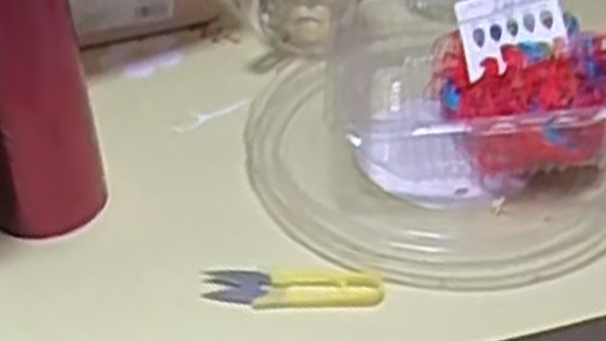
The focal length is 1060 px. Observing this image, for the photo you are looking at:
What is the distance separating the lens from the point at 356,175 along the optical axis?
625mm

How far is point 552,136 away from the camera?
22.85 inches

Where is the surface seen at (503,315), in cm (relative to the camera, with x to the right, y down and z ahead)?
(10.1, 7.3, 53.9)

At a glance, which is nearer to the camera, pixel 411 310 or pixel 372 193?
pixel 411 310

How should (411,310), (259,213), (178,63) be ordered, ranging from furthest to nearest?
(178,63)
(259,213)
(411,310)

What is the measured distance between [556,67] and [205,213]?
223 mm

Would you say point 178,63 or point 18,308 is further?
point 178,63

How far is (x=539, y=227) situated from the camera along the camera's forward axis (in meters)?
0.588

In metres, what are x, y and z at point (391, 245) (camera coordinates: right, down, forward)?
(0.048, 0.040, 0.574)

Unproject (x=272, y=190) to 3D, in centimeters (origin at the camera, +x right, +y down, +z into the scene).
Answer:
(-1.7, 1.2, 61.2)

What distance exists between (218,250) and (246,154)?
0.072 m

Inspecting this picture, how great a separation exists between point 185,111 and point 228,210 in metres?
0.111

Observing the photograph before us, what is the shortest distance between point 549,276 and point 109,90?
31.5cm

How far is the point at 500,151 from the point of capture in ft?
1.988

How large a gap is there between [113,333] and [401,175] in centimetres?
19.1

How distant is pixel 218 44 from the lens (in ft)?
2.477

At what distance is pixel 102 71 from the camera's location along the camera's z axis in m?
0.728

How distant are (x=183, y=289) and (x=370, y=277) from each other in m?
0.100

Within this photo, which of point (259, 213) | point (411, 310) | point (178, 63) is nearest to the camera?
point (411, 310)

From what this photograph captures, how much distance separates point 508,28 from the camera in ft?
2.238

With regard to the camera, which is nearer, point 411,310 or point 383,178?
point 411,310

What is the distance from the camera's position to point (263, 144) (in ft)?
2.057

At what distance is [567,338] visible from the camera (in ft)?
1.801
